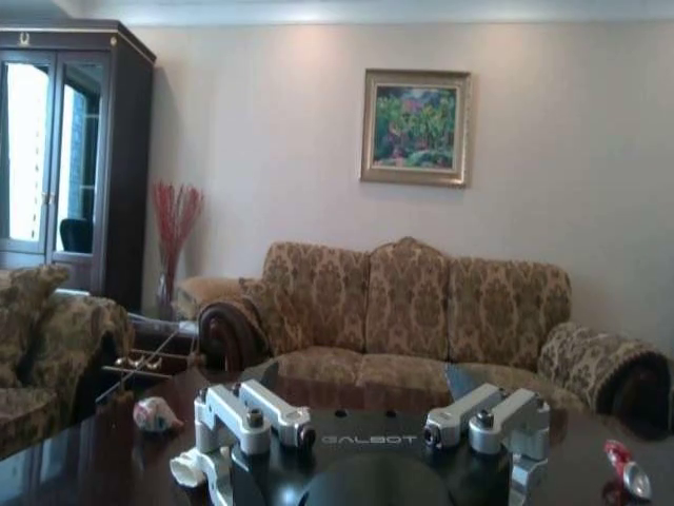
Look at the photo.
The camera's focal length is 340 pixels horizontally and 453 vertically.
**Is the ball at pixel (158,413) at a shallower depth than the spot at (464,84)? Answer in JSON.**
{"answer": true}

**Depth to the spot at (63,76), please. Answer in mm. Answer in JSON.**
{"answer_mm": 2574}

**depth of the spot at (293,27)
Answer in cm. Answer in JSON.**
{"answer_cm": 275.6}

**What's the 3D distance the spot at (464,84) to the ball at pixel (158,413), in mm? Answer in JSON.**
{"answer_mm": 2548}

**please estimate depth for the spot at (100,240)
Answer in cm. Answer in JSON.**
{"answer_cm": 246.7}

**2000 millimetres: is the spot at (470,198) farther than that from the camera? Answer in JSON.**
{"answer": true}

